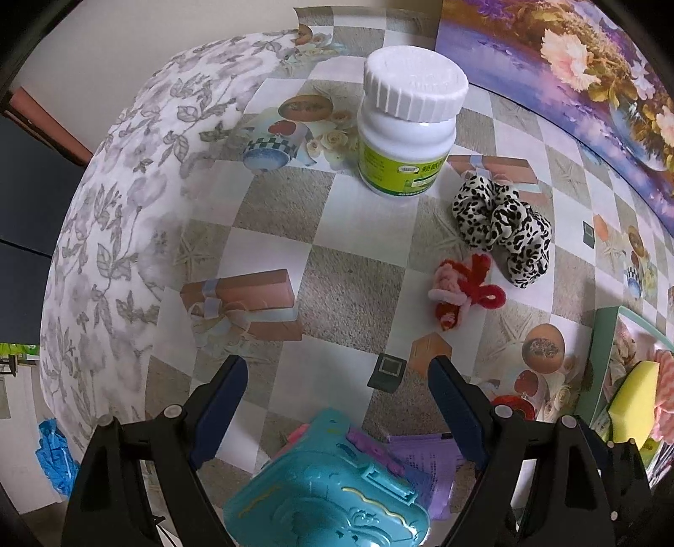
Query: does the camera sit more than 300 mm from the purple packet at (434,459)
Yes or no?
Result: No.
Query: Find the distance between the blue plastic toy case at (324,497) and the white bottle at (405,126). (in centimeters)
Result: 16.5 cm.
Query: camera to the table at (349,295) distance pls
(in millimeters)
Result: 174 mm.
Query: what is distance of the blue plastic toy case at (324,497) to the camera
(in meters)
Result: 0.075 m.
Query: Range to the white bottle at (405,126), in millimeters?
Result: 103 mm.
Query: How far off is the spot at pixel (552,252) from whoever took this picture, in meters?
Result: 0.164 m.
